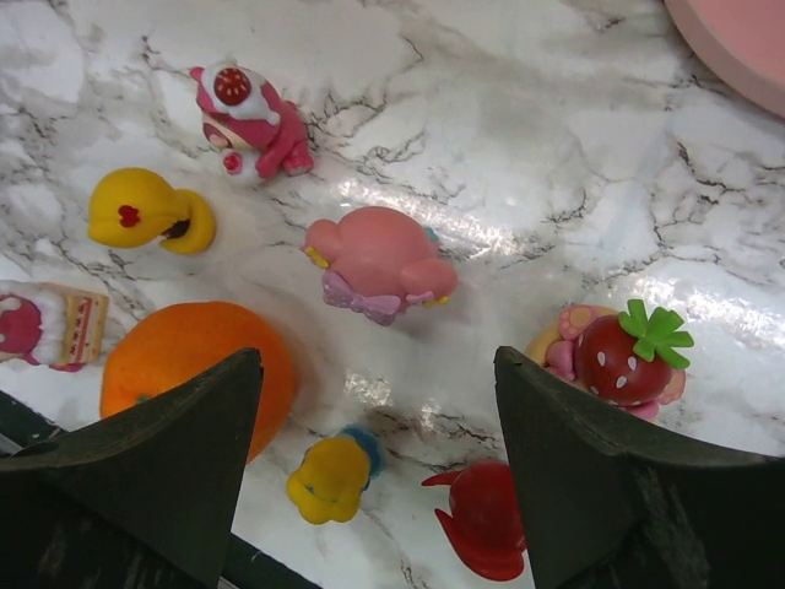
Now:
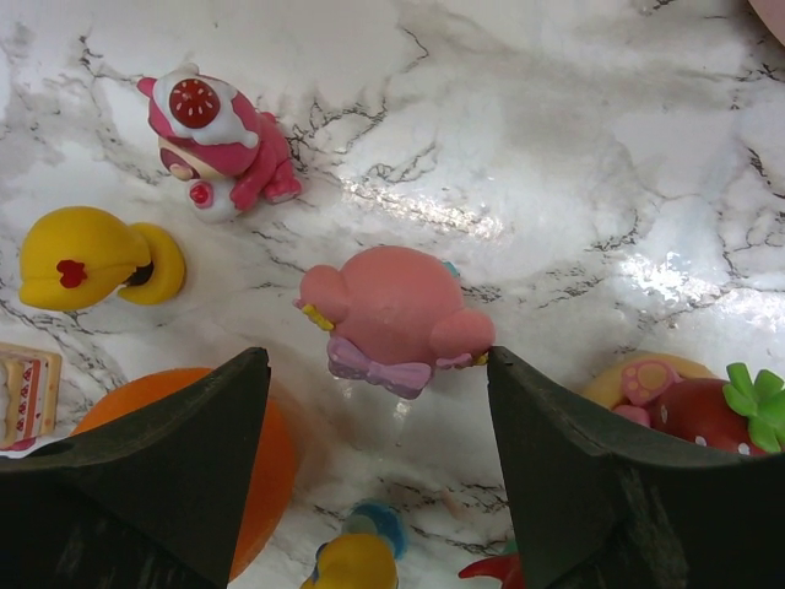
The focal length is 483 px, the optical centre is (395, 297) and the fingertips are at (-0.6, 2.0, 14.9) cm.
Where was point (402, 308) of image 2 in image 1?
[381, 252]
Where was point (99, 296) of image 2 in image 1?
[147, 239]
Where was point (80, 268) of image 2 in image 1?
[135, 213]
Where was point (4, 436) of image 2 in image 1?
[61, 355]
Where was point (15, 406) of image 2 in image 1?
[70, 333]
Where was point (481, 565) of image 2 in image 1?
[439, 477]
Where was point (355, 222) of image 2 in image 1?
[355, 193]
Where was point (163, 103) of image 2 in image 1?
[208, 85]
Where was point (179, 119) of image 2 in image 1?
[220, 98]
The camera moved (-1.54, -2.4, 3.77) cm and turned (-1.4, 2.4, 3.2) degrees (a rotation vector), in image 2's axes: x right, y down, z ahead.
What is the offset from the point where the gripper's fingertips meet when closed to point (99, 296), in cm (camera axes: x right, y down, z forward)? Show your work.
Match in image 1: (147, 239)
Lens distortion: small
Corrected for the turn = (147, 239) rotated by (1.4, -2.4, -3.2) degrees = (117, 240)
Parallax in y = 240 − 296 = -56 px
Pixels from centre = 240 − 297 = -57 px
Depth = (focal length × move down − pixels from centre × move ahead) ÷ parallax = (483 × (-2.4) − (-57) × 3.77) ÷ (-56) = (-1159.2 − (-214.89)) ÷ (-56) = -944.31 ÷ (-56) = 16.9 cm
Right of the camera = (x − centre x) × depth ÷ focal length = (99 − 395) × 16.9 ÷ 483 = -10.4 cm
Down from the camera = (y − centre y) × depth ÷ focal length = (296 − 297) × 16.9 ÷ 483 = 0.0 cm
From the fingertips = (right, down, depth) − fingertips = (-10.4, 0.0, 16.9) − (-0.6, 2.0, 14.9) = (-9.8, -2.0, 2.0) cm
If I closed now, would that point be between the fingertips? no
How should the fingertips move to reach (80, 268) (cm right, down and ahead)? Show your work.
Match in image 1: (135, 213)
Lens distortion: small
Corrected for the turn = (135, 213) rotated by (1.4, -2.4, -3.2) degrees = (102, 214)
Parallax in y = 214 − 268 = -54 px
Pixels from centre = 214 − 297 = -83 px
Depth = (focal length × move down − pixels from centre × move ahead) ÷ parallax = (483 × (-2.4) − (-83) × 3.77) ÷ (-54) = (-1159.2 − (-312.91)) ÷ (-54) = -846.29 ÷ (-54) = 15.7 cm
Right of the camera ≈ -10.4 cm
Down from the camera ≈ -1.0 cm
From the fingertips = (right, down, depth) − fingertips = (-10.4, -1.0, 15.7) − (-0.6, 2.0, 14.9) = (-9.8, -3.0, 0.8) cm
If I closed now, would that point be between the fingertips? no
